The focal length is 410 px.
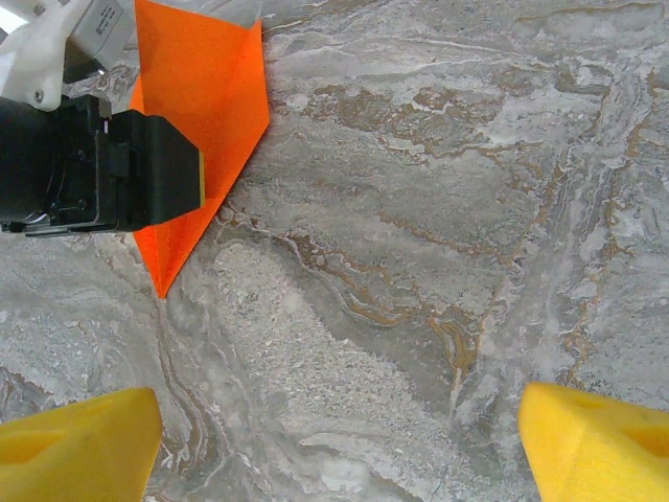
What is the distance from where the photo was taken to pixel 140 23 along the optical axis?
253 mm

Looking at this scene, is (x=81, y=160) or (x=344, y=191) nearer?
(x=81, y=160)

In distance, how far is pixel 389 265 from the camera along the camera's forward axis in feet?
0.720

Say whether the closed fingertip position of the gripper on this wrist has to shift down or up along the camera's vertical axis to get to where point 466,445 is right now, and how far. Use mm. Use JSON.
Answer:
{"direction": "down", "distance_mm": 52}

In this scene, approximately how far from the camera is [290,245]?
0.807 ft

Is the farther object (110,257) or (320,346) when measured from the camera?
(110,257)

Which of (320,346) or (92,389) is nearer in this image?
(320,346)

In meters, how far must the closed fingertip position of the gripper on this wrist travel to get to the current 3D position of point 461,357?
0.117

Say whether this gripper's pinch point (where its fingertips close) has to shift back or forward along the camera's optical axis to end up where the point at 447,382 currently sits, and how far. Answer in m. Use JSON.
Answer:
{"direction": "forward", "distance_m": 0.100}

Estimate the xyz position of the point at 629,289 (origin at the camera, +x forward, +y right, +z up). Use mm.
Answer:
(176, 128, -16)

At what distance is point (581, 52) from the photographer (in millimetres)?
213

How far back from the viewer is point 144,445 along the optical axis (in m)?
0.088

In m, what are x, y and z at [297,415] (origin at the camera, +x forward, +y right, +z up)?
(0.216, -0.020, -0.087)

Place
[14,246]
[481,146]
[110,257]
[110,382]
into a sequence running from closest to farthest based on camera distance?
[481,146]
[110,382]
[110,257]
[14,246]

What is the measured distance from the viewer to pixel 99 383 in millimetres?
271

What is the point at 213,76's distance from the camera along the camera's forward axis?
0.289 m

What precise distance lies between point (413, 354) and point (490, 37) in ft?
0.608

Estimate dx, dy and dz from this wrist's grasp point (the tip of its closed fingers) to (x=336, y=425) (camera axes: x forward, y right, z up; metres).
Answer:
(0.114, -0.001, -0.053)

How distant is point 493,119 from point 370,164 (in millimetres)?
71

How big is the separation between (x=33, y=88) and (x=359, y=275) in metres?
0.183

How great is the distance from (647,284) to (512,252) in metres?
0.056

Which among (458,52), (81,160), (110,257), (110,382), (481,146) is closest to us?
(81,160)

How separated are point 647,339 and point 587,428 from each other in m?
0.132

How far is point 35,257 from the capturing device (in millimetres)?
333

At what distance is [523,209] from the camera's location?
20.2 centimetres

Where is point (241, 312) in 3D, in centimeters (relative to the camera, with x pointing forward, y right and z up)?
(24.6, -5.6, -3.6)

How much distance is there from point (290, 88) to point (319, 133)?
47 millimetres
